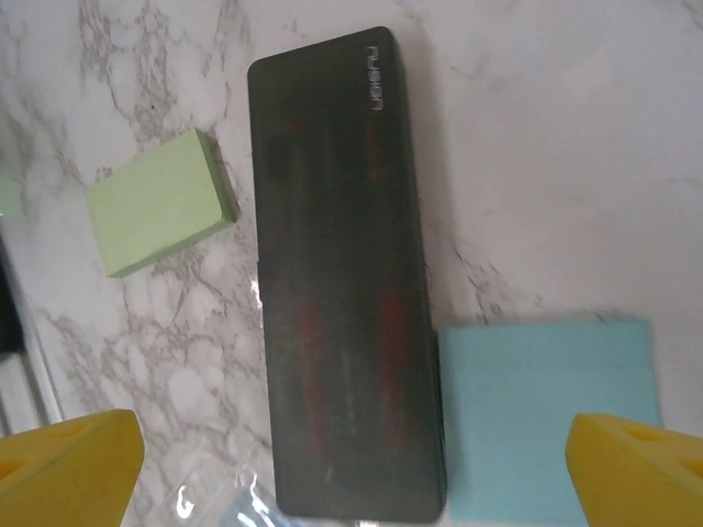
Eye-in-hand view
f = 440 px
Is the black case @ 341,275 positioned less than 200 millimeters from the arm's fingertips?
Yes
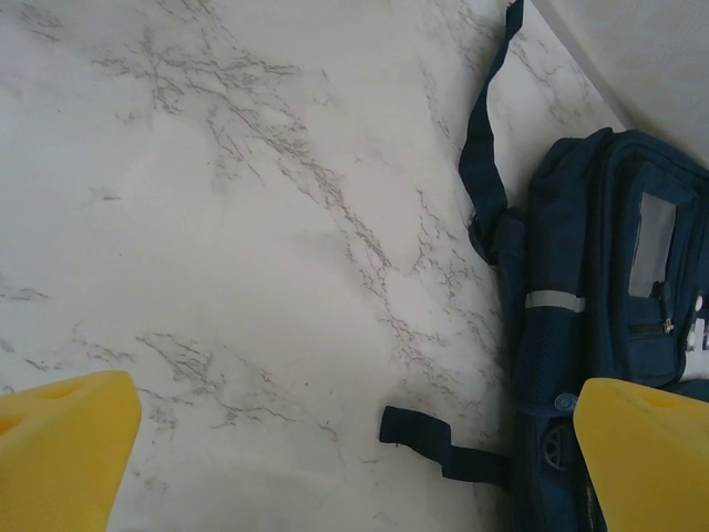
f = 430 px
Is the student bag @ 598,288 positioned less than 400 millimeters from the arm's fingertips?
Yes
